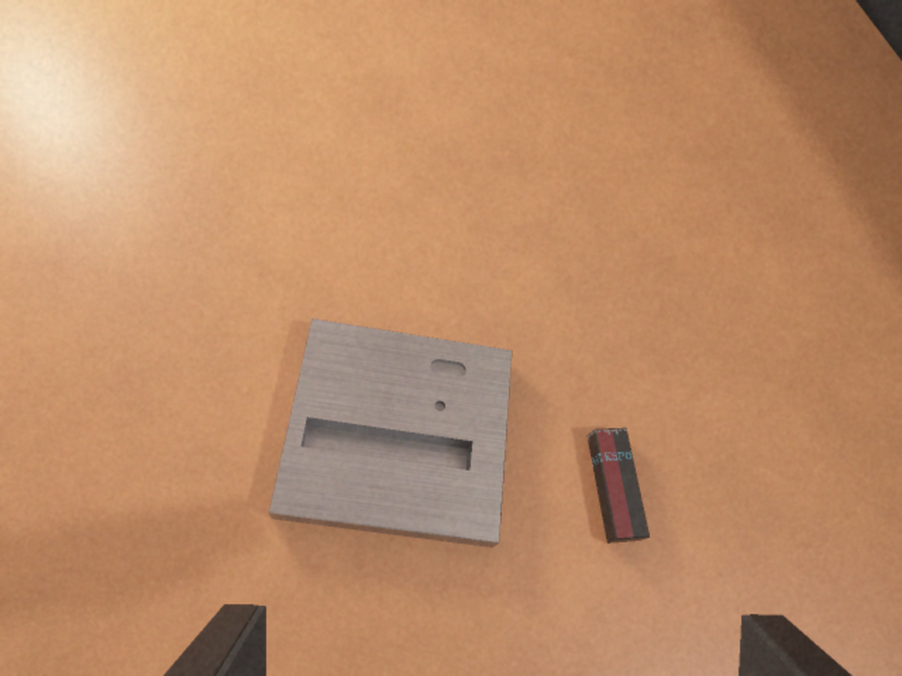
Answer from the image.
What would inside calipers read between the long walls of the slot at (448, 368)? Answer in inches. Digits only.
0.3

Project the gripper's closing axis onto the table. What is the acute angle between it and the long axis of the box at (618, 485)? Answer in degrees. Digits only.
83

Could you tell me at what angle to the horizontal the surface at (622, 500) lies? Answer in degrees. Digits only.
0

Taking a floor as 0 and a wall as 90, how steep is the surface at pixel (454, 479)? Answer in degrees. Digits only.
0

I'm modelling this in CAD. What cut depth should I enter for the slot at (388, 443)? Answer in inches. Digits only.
0.5

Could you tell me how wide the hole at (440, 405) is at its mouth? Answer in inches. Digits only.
0.2

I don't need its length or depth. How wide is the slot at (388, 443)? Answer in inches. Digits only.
0.6

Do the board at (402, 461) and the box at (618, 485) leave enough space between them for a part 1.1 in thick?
Yep.

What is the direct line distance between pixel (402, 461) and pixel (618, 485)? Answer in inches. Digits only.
4.3

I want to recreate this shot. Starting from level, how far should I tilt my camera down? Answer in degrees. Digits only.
63

